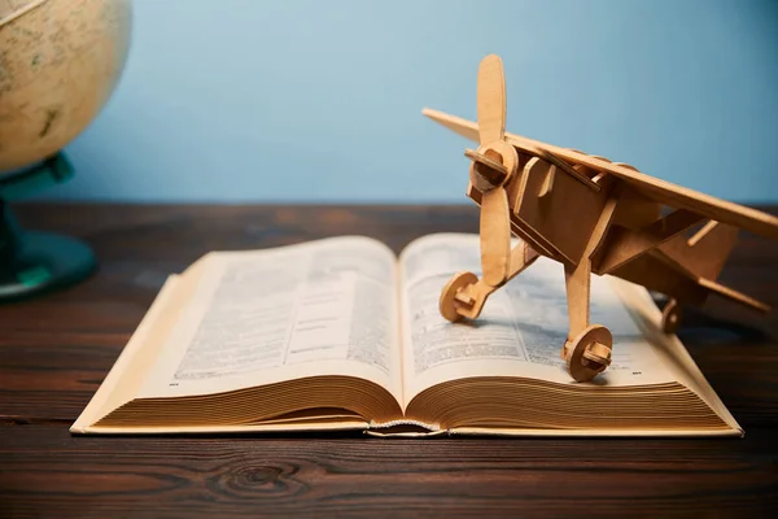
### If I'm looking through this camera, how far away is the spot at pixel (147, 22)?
87.8 cm

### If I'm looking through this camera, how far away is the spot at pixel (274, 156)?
92.4 cm

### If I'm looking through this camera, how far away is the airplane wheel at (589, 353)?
62.8 cm

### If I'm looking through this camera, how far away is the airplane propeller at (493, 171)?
61.0 cm

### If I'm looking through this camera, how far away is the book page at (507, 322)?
69.1 cm

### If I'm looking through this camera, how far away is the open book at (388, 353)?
66.2 cm

